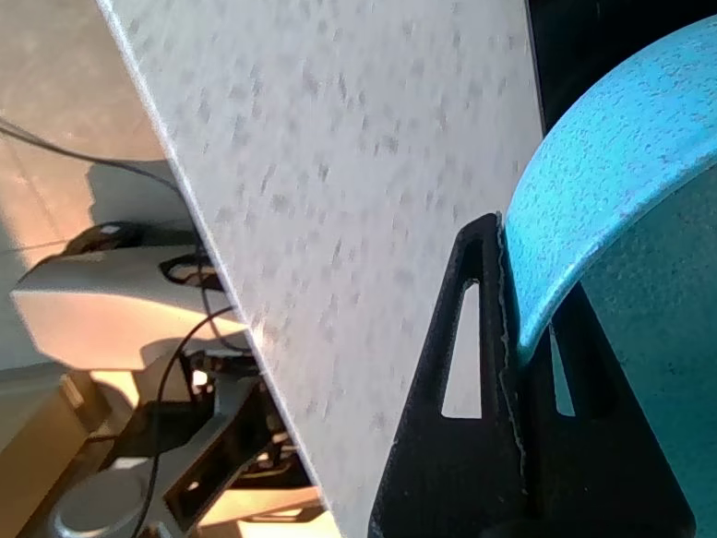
Find the speckled desk and give the pixel.
Answer:
column 332, row 156
I want to know how far the point at column 366, row 226 is from the camera. Give it in cm.
Answer:
18.7cm
